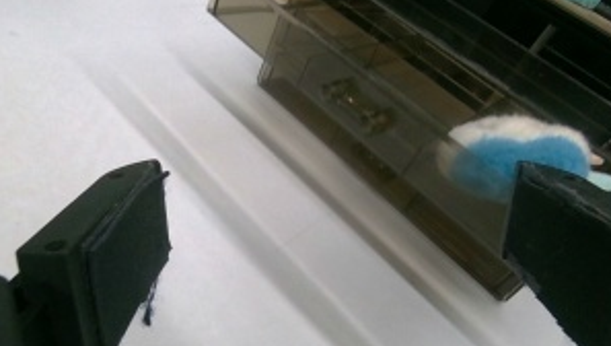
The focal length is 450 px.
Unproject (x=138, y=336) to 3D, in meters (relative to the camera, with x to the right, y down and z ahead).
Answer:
(-0.066, 0.064, 0.173)

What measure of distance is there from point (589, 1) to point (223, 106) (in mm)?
1243

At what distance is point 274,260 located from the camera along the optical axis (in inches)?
9.03

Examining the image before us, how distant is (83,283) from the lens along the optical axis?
0.067 meters

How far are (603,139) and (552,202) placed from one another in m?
0.279

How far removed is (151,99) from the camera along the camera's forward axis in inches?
11.27

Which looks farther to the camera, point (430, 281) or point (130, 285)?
point (430, 281)

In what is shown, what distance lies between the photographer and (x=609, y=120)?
12.34 inches

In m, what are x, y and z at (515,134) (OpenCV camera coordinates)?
(0.090, -0.016, 0.194)

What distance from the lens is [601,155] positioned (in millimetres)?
217

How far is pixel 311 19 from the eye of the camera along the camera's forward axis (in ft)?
0.993

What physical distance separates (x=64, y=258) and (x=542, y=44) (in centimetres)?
173.0

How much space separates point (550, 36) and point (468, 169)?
1571 mm

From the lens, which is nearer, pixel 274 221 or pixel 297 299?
pixel 297 299

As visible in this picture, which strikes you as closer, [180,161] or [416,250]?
[180,161]

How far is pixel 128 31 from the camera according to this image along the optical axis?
1.103ft

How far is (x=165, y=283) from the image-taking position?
7.68 inches

